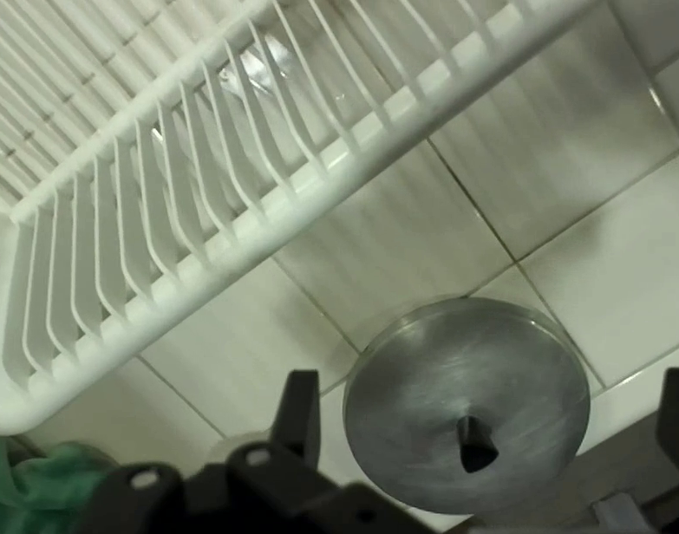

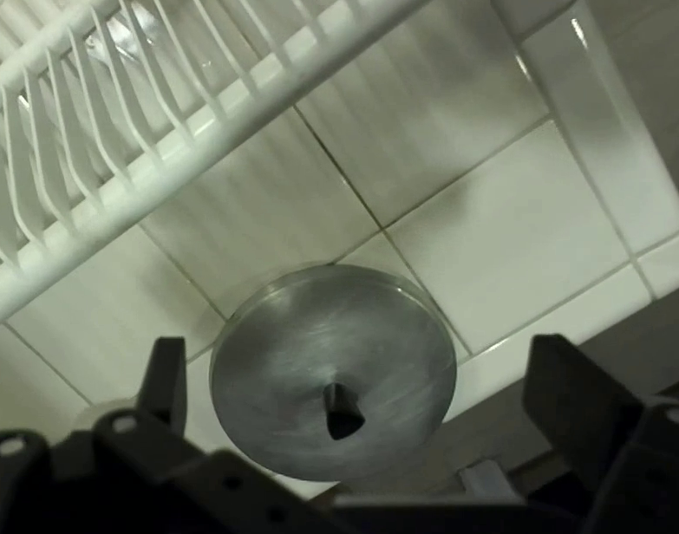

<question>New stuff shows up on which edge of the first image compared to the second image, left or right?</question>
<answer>left</answer>
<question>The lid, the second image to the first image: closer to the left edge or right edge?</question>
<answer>right edge</answer>
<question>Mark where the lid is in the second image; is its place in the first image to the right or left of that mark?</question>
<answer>right</answer>
